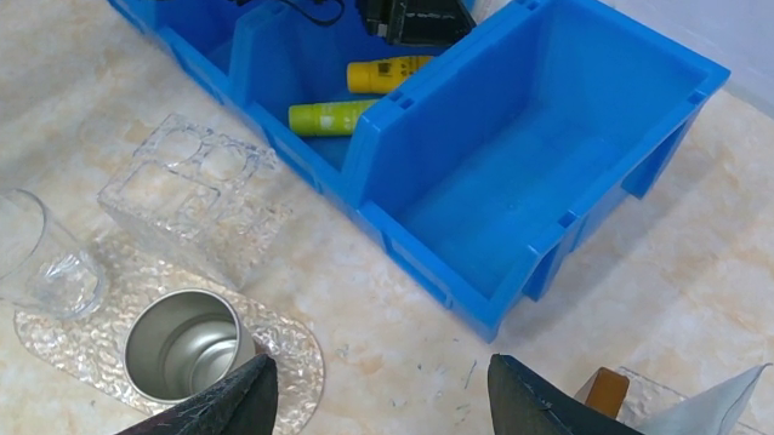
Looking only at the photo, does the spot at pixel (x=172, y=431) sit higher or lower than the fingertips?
lower
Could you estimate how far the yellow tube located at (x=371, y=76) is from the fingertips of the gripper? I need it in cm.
about 41.3 centimeters
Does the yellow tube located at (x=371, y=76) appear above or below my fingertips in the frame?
above
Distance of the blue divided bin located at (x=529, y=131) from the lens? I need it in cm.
about 48.6 centimeters
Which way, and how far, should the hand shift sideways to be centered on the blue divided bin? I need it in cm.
right: 12.5 centimeters
